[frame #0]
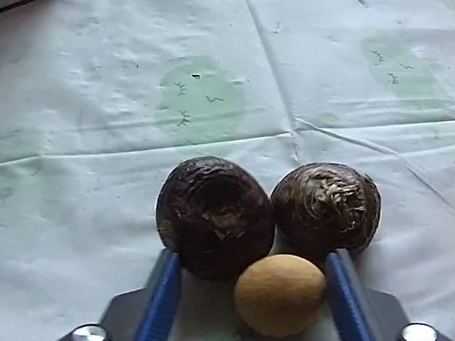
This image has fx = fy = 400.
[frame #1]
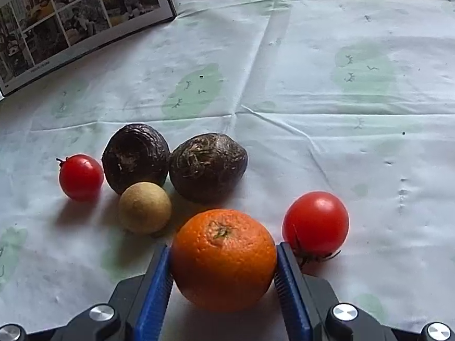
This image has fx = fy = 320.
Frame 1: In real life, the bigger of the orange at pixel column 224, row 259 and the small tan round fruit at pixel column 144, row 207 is the orange.
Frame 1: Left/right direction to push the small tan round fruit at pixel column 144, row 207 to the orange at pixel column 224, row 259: right.
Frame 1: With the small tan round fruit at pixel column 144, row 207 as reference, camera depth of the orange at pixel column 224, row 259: closer.
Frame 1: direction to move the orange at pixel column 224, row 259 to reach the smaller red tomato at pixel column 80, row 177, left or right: left
